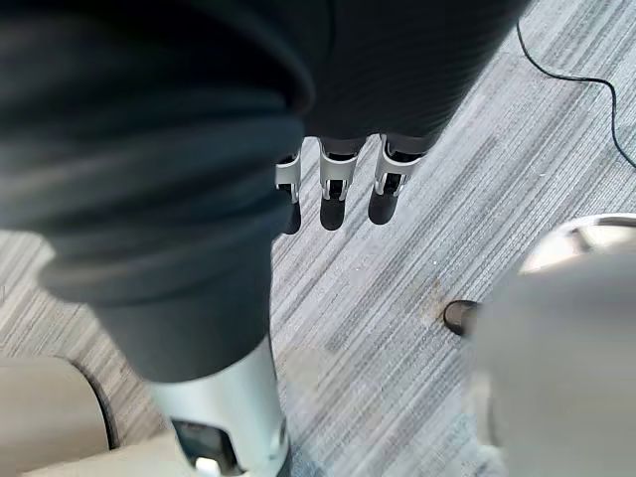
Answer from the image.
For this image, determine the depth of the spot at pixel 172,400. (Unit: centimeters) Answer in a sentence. The estimated depth of the spot at pixel 172,400 from the camera is 6.3 centimeters.
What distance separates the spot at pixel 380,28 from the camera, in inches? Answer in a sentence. The camera sees the spot at pixel 380,28 at a depth of 2.2 inches.
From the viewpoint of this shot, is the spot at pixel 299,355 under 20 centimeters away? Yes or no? no
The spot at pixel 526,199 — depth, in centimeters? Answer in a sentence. The distance from the camera to the spot at pixel 526,199 is 50.8 centimeters.
